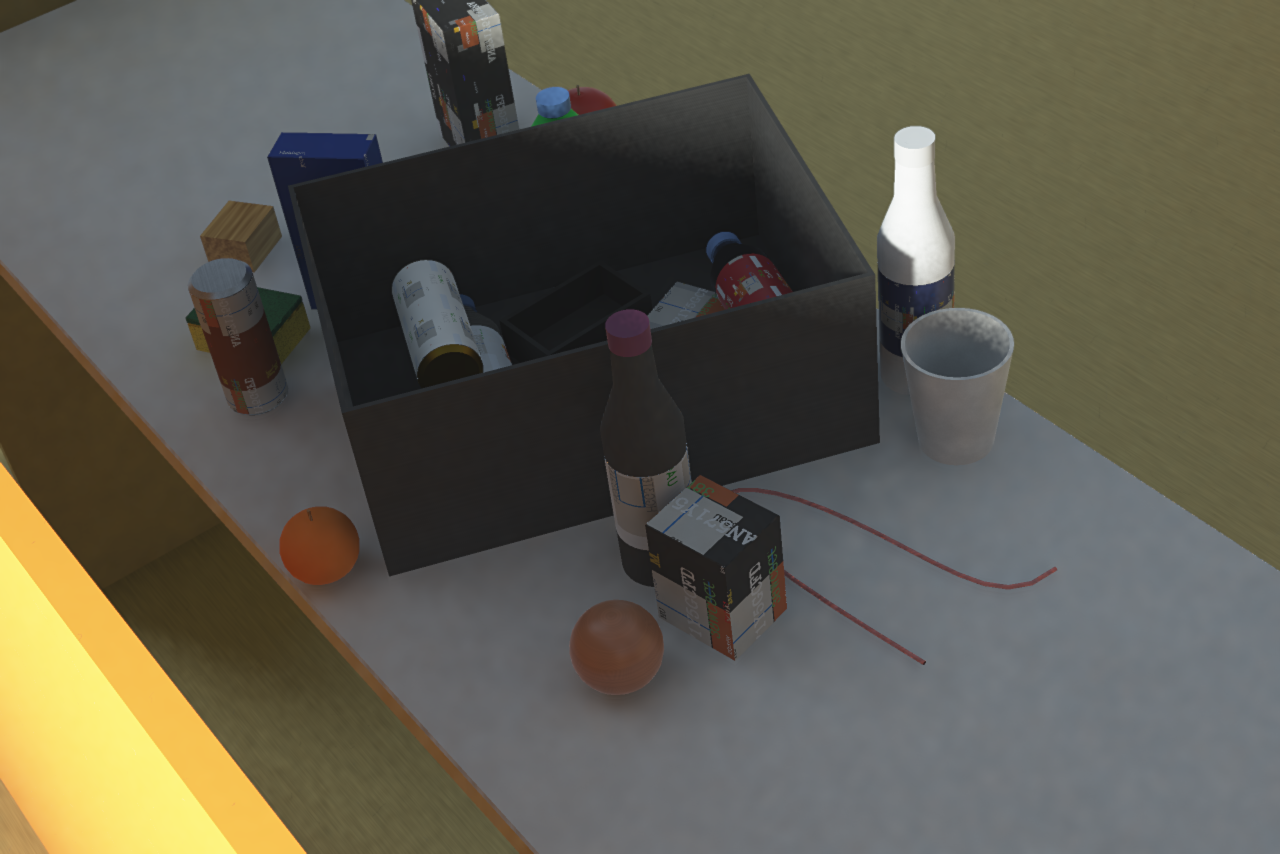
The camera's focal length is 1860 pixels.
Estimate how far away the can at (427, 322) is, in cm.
148.8
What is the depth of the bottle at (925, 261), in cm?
142.5
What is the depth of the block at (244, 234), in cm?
170.3
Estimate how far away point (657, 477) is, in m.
1.317
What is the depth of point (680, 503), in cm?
131.5
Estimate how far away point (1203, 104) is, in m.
3.219
